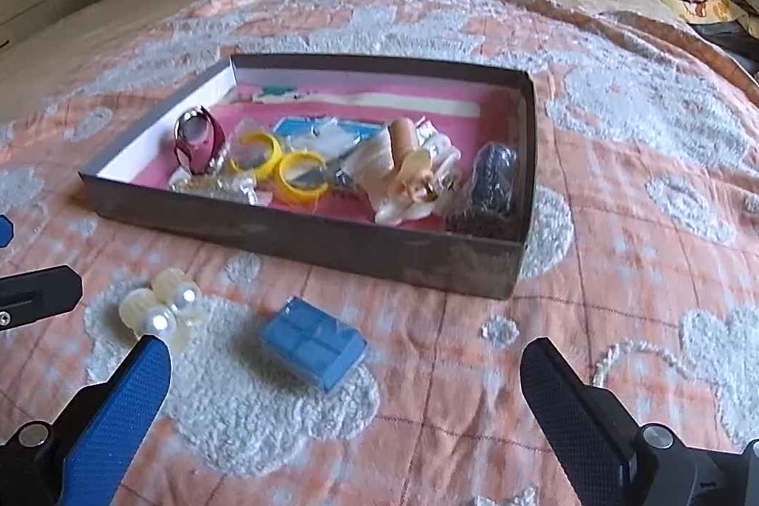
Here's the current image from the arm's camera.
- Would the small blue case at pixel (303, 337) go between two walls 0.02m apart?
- nope
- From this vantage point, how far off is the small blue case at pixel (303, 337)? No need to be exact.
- Roughly 0.20m from the viewpoint.
